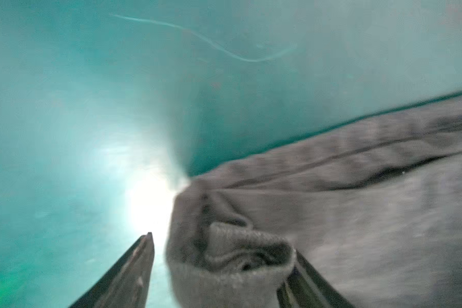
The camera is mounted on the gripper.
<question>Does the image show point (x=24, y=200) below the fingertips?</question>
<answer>No.</answer>
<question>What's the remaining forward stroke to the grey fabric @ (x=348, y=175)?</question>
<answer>1.6 in.</answer>
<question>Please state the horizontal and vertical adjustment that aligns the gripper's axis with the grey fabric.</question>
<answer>3.8 in right / 0.6 in up.</answer>
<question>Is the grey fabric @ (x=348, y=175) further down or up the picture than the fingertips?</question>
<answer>Up.</answer>
